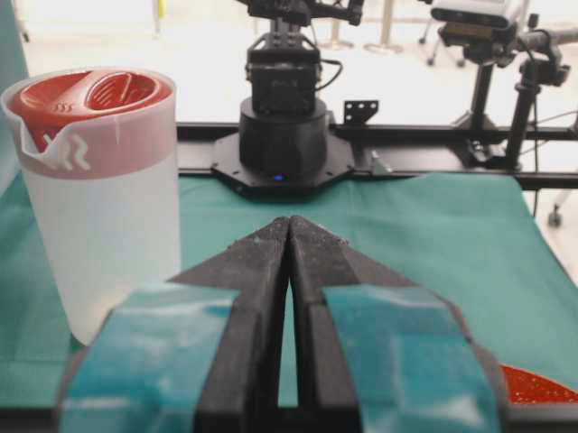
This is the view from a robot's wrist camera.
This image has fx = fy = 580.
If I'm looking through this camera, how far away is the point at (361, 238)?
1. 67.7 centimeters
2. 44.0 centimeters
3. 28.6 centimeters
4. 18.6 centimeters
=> 1
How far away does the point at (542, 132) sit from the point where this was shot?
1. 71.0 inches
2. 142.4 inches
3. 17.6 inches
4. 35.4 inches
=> 4
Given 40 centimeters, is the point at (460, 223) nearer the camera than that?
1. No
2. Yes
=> 1
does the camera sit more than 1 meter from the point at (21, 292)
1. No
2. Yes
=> 1
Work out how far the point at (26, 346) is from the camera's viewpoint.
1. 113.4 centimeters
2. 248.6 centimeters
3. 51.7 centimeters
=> 3
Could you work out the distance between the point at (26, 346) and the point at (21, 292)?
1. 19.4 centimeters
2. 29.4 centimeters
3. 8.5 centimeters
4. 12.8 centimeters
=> 3
